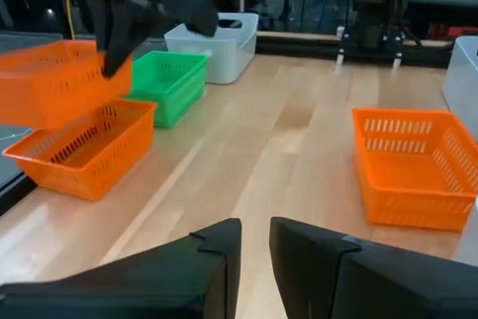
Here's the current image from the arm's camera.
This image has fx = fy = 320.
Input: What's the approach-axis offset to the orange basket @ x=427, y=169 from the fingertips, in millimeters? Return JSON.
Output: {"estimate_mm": 286}
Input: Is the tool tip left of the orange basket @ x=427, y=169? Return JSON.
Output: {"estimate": true}
